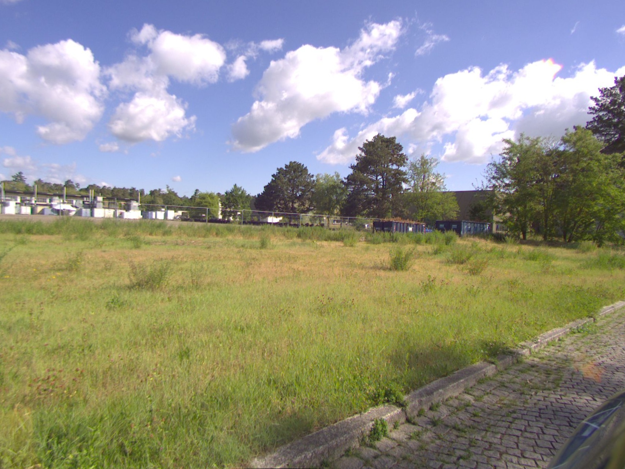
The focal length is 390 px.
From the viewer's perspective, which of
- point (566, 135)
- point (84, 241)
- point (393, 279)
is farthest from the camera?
point (566, 135)

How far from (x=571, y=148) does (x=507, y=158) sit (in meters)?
4.90

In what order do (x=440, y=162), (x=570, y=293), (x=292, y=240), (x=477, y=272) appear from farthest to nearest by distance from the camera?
(x=440, y=162) → (x=292, y=240) → (x=477, y=272) → (x=570, y=293)

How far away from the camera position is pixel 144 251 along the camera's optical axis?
13603 mm

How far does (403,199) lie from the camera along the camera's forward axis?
2828 inches

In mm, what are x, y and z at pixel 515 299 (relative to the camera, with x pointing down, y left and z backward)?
(1251, -4067, -8145)

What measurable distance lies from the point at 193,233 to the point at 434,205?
58.7m

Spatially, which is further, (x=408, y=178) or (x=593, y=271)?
(x=408, y=178)

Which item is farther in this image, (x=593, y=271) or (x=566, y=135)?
(x=566, y=135)

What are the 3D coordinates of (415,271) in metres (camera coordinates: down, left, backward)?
(1.08, -3.11, -12.00)

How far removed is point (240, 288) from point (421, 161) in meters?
73.7

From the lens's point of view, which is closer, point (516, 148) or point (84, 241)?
point (84, 241)

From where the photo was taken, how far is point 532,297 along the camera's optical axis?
8059 mm

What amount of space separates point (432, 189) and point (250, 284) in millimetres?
66622

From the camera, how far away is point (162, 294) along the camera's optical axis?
6.84 m

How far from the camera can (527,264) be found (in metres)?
15.3

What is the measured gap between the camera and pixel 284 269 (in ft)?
36.6

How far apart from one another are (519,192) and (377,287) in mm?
39745

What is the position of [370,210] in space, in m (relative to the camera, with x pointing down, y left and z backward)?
(-4.18, -10.43, -71.40)

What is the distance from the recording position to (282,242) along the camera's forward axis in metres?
21.7

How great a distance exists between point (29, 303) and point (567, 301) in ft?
31.3

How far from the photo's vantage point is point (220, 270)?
9.95 m

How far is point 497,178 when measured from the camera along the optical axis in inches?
1530
